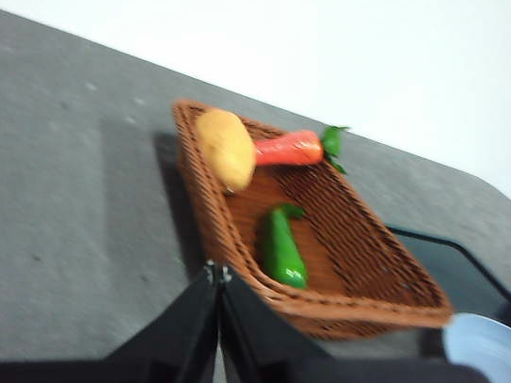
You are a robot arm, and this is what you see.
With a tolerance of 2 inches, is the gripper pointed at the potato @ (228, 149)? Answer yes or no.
Yes
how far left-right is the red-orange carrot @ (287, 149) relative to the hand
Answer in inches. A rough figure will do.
3 inches to the right
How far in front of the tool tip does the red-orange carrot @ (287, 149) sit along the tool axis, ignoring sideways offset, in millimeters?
347 millimeters
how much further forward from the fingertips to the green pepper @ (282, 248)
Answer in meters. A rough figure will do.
0.18 meters
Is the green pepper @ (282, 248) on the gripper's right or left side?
Right
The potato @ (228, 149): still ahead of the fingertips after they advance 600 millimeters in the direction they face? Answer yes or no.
No
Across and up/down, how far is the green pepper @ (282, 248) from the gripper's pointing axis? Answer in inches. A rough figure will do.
2 inches to the right, then 3 inches down
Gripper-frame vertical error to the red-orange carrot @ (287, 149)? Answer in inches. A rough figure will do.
2 inches down
